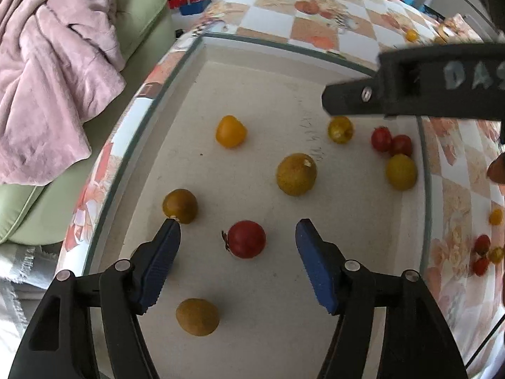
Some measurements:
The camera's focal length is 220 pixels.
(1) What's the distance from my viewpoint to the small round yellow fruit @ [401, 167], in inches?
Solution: 5.1
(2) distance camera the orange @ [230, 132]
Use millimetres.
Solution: 149
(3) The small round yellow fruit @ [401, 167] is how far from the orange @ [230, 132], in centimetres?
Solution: 13.1
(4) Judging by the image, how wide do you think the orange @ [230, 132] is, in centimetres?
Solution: 2.1
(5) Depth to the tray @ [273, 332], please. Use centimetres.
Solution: 11.0
